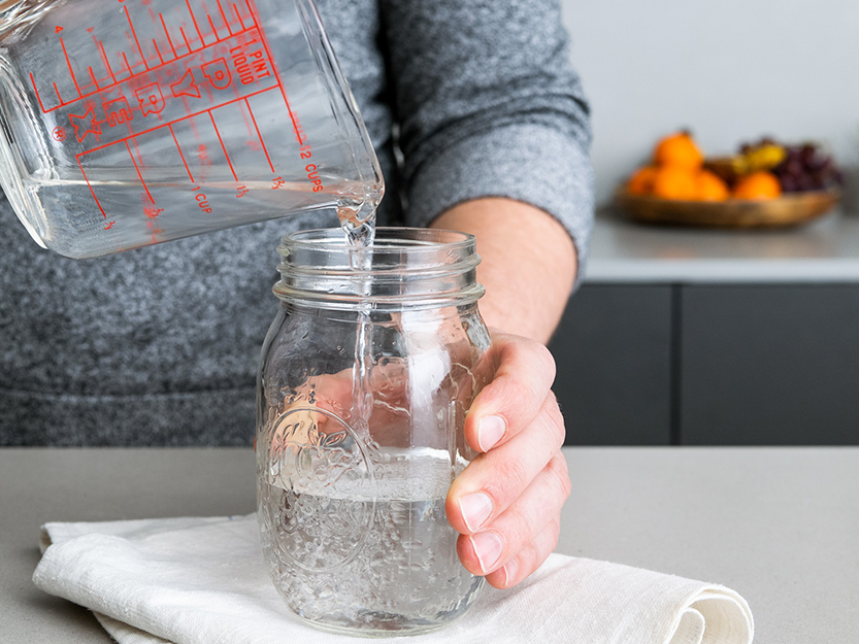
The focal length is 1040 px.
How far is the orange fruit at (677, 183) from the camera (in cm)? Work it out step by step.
Edge pixels: (653, 184), (697, 184)
Physical span ≈ 9.1 cm
Span in pixels = 697 - 653 = 44 px
Depth = focal length * physical span / span in pixels = 1040 * 9.1 / 44 = 215.1 cm
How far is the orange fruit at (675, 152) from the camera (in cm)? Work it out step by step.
Edge pixels: (653, 157), (703, 157)
Physical span ≈ 10.7 cm
Span in pixels = 703 - 653 = 50 px
Depth = focal length * physical span / span in pixels = 1040 * 10.7 / 50 = 222.6 cm
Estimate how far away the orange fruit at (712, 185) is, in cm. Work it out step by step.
Edge pixels: (696, 192), (729, 192)
Physical span ≈ 6.9 cm
Span in pixels = 729 - 696 = 33 px
Depth = focal length * physical span / span in pixels = 1040 * 6.9 / 33 = 217.5 cm
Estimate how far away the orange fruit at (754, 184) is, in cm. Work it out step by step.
Edge pixels: (732, 189), (781, 189)
Physical span ≈ 10.0 cm
Span in pixels = 781 - 732 = 49 px
Depth = focal length * physical span / span in pixels = 1040 * 10.0 / 49 = 212.2 cm
